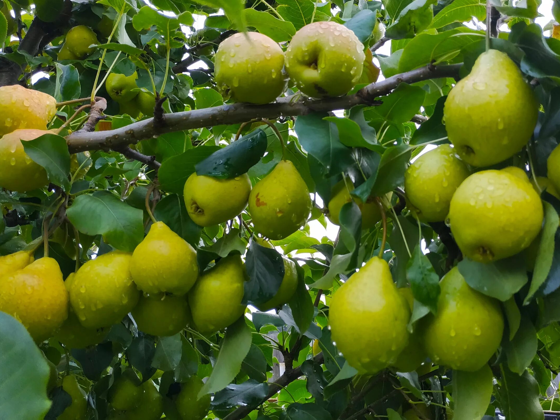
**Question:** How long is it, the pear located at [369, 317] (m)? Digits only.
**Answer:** 0.086

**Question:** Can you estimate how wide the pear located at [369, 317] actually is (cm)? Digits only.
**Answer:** 6.1

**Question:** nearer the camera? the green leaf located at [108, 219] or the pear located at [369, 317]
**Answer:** pear

